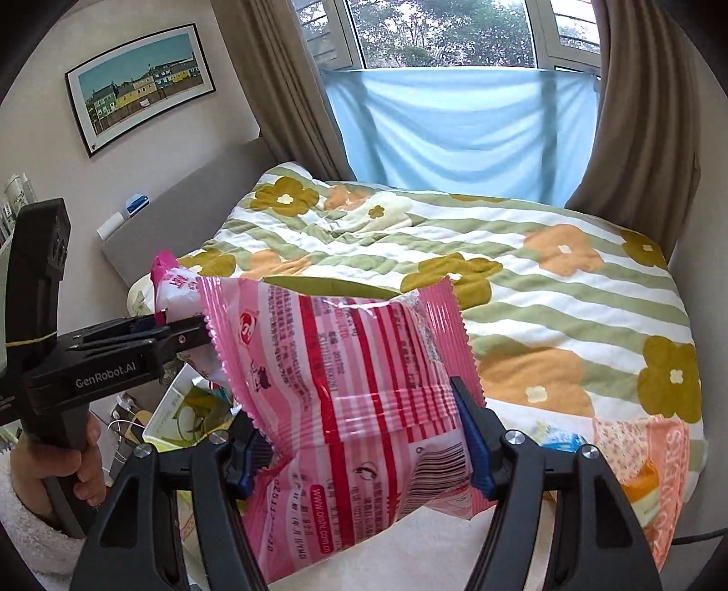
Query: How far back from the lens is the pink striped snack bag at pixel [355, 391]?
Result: 3.4 inches
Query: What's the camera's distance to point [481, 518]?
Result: 9.3 inches
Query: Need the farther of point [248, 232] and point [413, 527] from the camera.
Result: Point [248, 232]
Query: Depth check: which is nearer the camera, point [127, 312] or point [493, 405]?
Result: Point [493, 405]
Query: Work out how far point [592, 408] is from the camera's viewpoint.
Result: 16.8 inches
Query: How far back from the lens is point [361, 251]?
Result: 39.1 inches
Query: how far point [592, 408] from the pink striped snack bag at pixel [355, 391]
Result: 24.9 inches
